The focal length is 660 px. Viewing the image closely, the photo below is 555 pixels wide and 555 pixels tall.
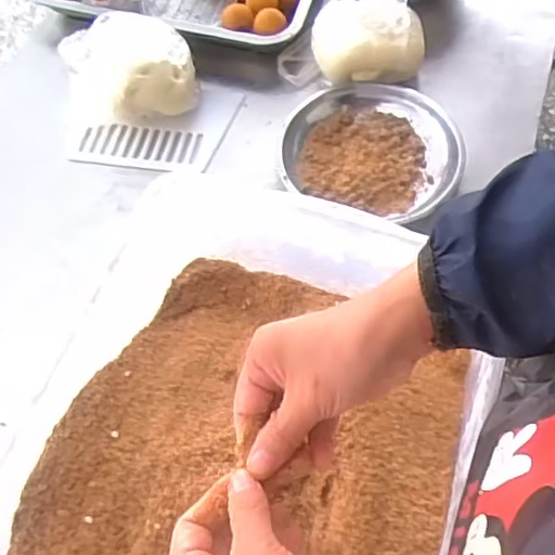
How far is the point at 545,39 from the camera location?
772 millimetres

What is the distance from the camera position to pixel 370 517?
404mm

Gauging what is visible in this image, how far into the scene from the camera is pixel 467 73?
750 mm

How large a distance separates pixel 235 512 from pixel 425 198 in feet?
1.301

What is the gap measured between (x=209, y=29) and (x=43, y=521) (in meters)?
0.526

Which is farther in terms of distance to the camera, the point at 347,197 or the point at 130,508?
the point at 347,197

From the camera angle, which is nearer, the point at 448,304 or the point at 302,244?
the point at 448,304

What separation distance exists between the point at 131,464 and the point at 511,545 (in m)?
0.269

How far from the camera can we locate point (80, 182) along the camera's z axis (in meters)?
0.698

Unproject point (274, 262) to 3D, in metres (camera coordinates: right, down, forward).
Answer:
(-0.002, -0.012, 0.551)

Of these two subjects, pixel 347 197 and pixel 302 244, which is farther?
pixel 347 197

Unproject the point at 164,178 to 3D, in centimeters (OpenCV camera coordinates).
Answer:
(-11.7, -10.3, 68.4)

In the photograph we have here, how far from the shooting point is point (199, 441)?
0.445m

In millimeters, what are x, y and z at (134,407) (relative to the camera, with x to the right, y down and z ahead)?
(-100, 91, 473)

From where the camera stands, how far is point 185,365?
0.511 metres

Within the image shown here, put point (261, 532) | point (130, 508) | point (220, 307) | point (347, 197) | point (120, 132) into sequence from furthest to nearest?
point (120, 132)
point (347, 197)
point (220, 307)
point (130, 508)
point (261, 532)

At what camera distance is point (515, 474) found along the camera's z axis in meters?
0.283

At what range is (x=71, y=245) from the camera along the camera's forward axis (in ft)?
2.172

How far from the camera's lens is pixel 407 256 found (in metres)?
0.467

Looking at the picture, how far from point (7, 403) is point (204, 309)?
0.620 ft

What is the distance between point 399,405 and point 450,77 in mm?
446

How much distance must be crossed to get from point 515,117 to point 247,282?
372 millimetres

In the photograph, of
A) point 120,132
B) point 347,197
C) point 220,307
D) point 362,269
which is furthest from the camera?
point 120,132
